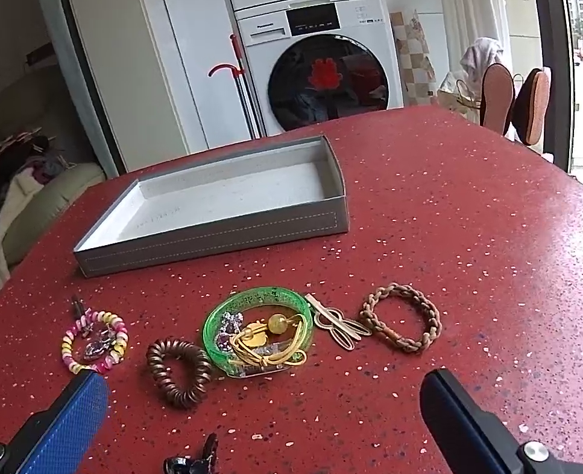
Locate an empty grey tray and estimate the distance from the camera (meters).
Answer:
[211,241], 0.341 meters

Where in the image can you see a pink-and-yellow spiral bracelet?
(93, 343)

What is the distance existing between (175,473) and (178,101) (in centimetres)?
130.7

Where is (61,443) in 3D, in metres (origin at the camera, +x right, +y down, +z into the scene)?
(-0.057, 0.050, 0.068)

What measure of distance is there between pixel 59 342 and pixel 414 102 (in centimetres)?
159.4

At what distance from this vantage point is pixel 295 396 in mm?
197

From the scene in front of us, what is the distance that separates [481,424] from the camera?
0.242 feet

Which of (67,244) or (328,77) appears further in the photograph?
(328,77)

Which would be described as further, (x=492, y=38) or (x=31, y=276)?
(x=492, y=38)

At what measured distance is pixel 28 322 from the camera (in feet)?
1.056

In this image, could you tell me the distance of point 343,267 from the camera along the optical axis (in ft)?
0.964

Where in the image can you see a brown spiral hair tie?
(179,371)

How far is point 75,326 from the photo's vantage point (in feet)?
0.901

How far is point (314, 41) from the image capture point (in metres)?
1.326

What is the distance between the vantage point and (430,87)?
1463 millimetres

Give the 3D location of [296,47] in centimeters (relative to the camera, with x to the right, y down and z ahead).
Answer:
(3.1, -75.2, 133.7)

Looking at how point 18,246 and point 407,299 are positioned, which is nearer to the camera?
point 407,299

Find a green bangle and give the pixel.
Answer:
(213, 322)

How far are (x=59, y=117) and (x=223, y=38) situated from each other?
2.649 ft

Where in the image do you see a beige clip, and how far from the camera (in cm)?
(334, 328), 23.7 cm

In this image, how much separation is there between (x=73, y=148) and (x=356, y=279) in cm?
150.6

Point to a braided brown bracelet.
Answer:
(400, 317)

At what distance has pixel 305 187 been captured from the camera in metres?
0.439
